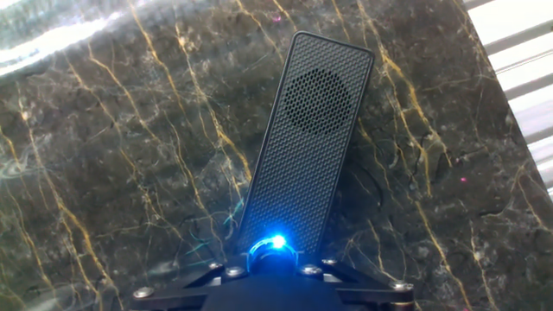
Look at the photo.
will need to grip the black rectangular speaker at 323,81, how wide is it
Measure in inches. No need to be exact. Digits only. 2
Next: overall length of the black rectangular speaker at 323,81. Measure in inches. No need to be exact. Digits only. 5
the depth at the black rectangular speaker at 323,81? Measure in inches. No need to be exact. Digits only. 10
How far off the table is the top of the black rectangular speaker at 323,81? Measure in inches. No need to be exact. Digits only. 2
